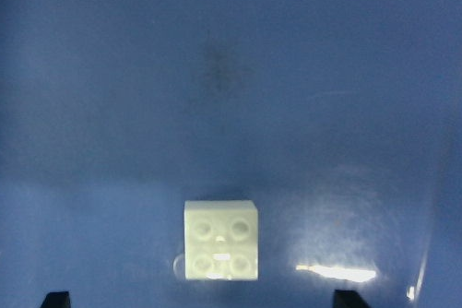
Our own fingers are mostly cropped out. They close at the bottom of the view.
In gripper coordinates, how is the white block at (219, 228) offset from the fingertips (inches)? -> 0.3 inches right; 0.8 inches up; 0.8 inches forward
